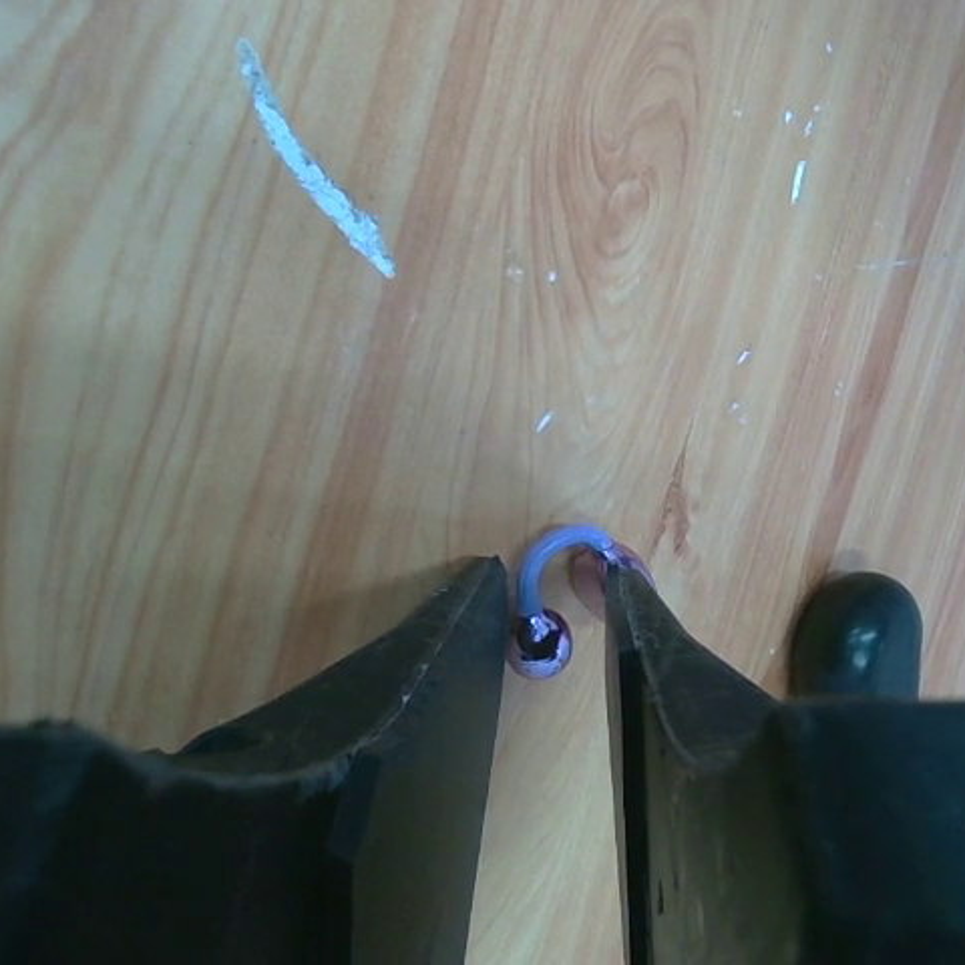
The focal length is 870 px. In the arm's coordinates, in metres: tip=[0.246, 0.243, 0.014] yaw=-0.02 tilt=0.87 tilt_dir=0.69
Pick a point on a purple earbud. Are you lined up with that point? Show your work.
Purple earbud: at (539, 644)
Spot straight below the gripper: (517, 565)
Gap right in the image ≈ 0.003 m
Gap up in the image ≈ -0.017 m
Image right, in the arm's axes = (cos(yaw), sin(yaw)) = (cos(-0.02), sin(-0.02)) = (1.000, -0.020)
Image up, in the arm's axes = (-sin(yaw), cos(yaw)) = (0.020, 1.000)
Move = gap right * image right + gap up * image up = 0.003 * (1.000, -0.020) + (-0.017) * (0.020, 1.000) = (0.003, -0.017) m
New position = tip + move = (0.246, 0.243) + (0.003, -0.017) = (0.249, 0.226) m
Distance to move = sqrt(0.003^2 + (-0.017)^2) = 0.017 m
Lined up (within 0.02 m)? 0.017 < 0.02, so yes
